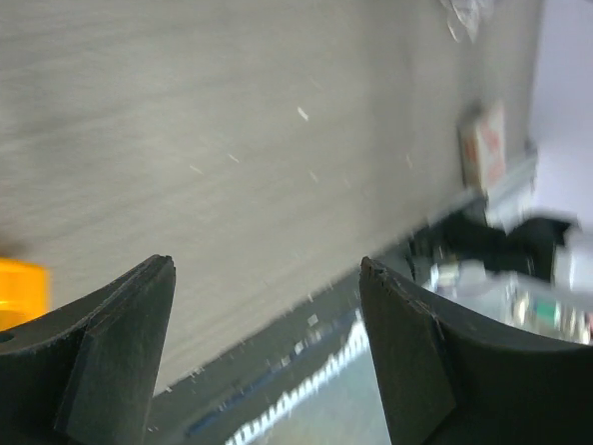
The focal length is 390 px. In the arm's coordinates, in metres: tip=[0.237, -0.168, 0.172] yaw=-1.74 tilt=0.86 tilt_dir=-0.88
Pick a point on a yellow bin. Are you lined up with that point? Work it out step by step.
Yellow bin: pixel (1, 293)
Where the gripper would land if lowered vertically: (127, 190)
Error right in the picture ≈ -0.082 m
Error up in the picture ≈ -0.036 m
Picture right, in the arm's axes = (cos(yaw), sin(yaw)) = (cos(-1.74), sin(-1.74)) = (-0.168, -0.986)
Picture up, in the arm's axes = (-sin(yaw), cos(yaw)) = (0.986, -0.168)
Move = error right * picture right + error up * picture up = -0.082 * (-0.168, -0.986) + (-0.036) * (0.986, -0.168) = (-0.022, 0.087) m
Goal = tip + move = (0.237, -0.168) + (-0.022, 0.087) = (0.215, -0.081) m
Length of the move = sqrt((-0.022)^2 + 0.087^2) = 0.090 m
Lined up (within 0.02 m)? 0.090 >= 0.02, so no
